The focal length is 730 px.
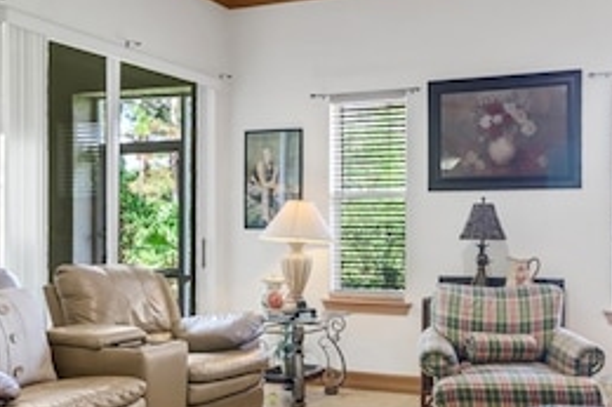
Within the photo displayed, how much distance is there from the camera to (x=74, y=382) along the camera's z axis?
3327 millimetres

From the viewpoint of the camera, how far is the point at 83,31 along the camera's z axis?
4877mm

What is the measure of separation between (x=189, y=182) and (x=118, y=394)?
2.72m

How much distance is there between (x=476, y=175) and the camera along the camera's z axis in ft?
16.4

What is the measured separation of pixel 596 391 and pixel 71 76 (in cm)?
363

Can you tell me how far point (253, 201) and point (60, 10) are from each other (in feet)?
6.29

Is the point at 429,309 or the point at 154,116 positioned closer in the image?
the point at 429,309

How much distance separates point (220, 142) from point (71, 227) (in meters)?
1.55

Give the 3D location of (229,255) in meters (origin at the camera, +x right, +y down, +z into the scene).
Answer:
(-0.59, 0.44, 5.97)

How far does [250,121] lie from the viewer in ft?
19.7

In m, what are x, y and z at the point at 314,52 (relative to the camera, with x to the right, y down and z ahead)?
(0.10, -1.12, 5.75)

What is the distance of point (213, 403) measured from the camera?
3.83 metres

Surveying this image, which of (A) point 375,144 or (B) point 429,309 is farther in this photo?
(A) point 375,144

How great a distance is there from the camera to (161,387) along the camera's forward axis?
351 cm

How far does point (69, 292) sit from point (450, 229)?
8.34 feet

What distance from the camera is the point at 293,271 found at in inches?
204

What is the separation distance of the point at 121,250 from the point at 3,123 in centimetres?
118

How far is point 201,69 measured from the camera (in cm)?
584

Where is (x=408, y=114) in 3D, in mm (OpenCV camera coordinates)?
(765, -630, 5333)

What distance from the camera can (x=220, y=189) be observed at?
5951 mm
